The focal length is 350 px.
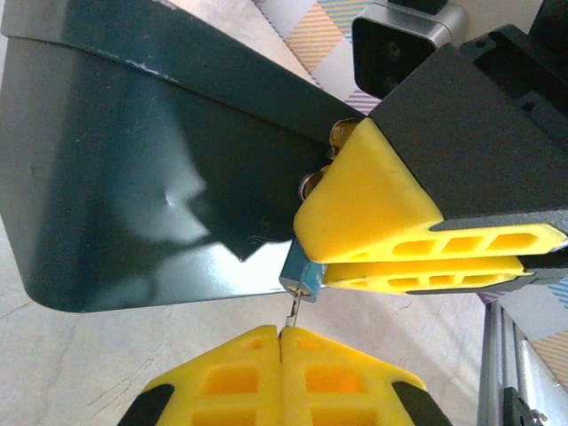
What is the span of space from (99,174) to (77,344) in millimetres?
106

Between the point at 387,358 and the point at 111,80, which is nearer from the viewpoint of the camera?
the point at 111,80

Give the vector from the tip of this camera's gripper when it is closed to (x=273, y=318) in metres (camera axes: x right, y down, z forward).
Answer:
(-0.004, 0.033, 0.135)

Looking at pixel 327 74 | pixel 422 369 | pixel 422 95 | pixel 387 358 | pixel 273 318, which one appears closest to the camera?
pixel 422 95

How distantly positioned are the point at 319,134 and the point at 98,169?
66 millimetres

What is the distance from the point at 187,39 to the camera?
74 mm

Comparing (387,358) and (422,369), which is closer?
(387,358)

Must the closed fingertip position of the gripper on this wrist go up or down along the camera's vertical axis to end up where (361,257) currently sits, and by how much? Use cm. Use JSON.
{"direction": "up", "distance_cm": 2.4}

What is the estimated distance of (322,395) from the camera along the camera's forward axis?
60 mm

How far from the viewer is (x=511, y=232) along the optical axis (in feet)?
0.25

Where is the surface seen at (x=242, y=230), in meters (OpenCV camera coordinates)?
(-0.011, 0.005, 0.107)

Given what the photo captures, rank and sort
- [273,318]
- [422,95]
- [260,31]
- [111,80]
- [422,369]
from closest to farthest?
1. [111,80]
2. [422,95]
3. [273,318]
4. [422,369]
5. [260,31]

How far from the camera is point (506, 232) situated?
75mm

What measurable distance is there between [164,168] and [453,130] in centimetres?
6.9

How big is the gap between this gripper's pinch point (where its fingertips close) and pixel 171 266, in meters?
0.04

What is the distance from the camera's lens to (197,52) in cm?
7.6

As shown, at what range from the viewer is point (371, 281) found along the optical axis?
0.357 ft

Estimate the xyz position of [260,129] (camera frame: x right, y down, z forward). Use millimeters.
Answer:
(-5, -24, 97)

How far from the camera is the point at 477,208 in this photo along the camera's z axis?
0.07 meters

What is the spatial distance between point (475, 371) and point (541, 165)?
39.3cm

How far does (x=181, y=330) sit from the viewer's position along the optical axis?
0.590 ft

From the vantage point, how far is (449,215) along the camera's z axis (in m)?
0.07

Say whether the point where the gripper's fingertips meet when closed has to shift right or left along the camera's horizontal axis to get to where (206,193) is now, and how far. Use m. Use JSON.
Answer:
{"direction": "left", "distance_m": 0.020}

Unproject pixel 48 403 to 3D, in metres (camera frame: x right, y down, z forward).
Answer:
(-0.086, 0.070, 0.128)

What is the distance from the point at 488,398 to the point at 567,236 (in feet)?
1.25

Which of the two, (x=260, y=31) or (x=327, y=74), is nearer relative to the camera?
(x=260, y=31)

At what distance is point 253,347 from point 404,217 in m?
0.04
